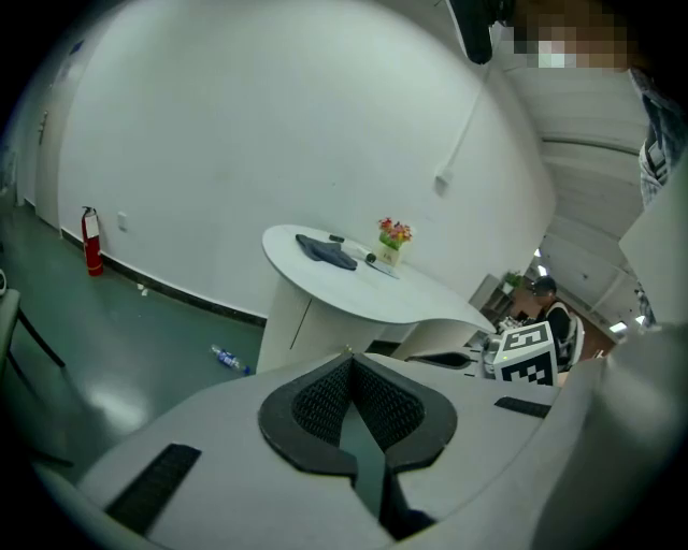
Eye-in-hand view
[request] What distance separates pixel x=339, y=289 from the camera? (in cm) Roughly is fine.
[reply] 32 centimeters
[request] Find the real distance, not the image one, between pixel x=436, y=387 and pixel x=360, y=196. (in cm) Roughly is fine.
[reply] 81 centimeters
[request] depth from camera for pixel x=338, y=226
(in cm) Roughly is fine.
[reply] 79 centimeters
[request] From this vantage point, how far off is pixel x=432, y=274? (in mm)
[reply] 1050 millimeters
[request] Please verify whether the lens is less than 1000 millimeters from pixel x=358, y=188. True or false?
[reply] True
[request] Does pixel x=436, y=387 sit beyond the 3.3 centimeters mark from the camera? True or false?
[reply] True
